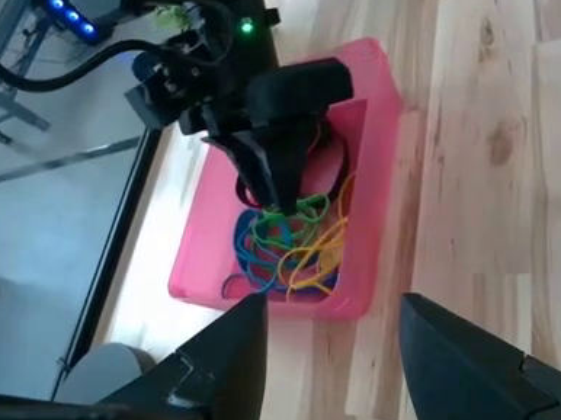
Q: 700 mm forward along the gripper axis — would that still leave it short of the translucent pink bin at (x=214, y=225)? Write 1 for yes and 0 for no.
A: 0
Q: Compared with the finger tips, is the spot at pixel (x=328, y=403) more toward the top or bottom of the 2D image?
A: bottom
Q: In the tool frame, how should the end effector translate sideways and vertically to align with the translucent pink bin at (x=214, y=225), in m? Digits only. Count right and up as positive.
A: [-0.102, -0.105]
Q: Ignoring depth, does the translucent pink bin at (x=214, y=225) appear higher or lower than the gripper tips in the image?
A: higher
